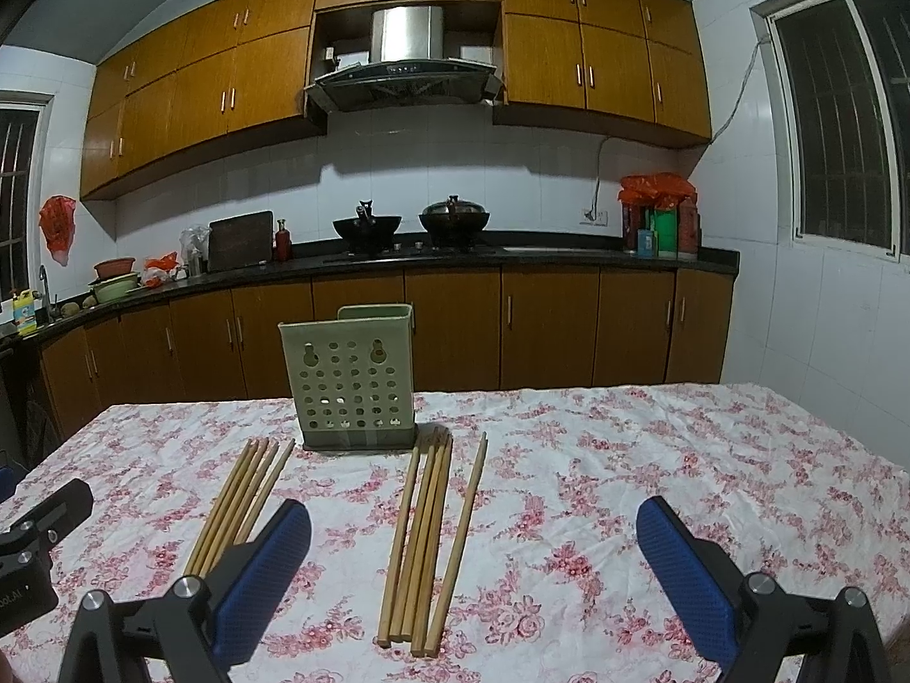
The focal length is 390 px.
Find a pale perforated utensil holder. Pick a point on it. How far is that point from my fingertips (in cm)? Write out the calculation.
Where the fingertips would meet: pixel (478, 502), depth ≈ 12.9 cm
Pale perforated utensil holder: pixel (351, 370), depth ≈ 37.9 cm
Forward = object depth - fingertip depth = 37.9 - 12.9 = 25.0 cm
Right of the fingertips ≈ -12.5 cm
Down from the fingertips ≈ -5.9 cm
Straight-line distance = √(forward² + right² + down²) = √(25.0² + (-12.5)² + (-5.9)²) = 28.6 cm
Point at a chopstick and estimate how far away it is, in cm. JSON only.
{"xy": [415, 457], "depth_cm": 39.1}
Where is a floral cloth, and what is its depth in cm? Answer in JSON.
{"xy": [565, 680], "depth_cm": 17.5}
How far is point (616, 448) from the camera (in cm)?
41.9
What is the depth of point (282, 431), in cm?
44.8
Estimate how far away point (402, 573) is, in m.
0.254
